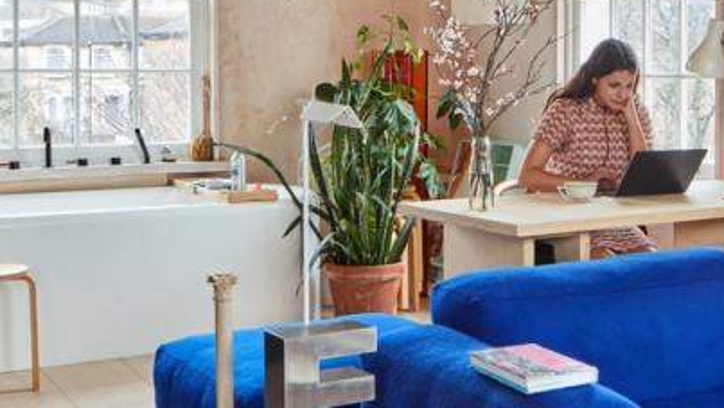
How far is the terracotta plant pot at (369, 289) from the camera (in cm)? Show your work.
Edges: (323, 277), (405, 276)
Real size ≈ 35.7 cm
Size in the image = sqrt((405 - 323)^2 + (277 - 276)^2) = 82 px
Focal length ≈ 1340 px
Depth = focal length * real size / size in the image = 1340 * 35.7 / 82 = 583.4 cm
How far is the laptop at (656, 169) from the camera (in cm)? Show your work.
Edges: (616, 195), (706, 150)
Real size ≈ 36.1 cm
Size in the image = sqrt((706 - 616)^2 + (195 - 150)^2) = 101 px
Depth = focal length * real size / size in the image = 1340 * 36.1 / 101 = 479.0 cm
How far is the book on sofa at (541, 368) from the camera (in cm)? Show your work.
Edges: (480, 375), (590, 365)
Real size ≈ 24.1 cm
Size in the image = sqrt((590 - 480)^2 + (375 - 365)^2) = 110 px
Depth = focal length * real size / size in the image = 1340 * 24.1 / 110 = 293.6 cm
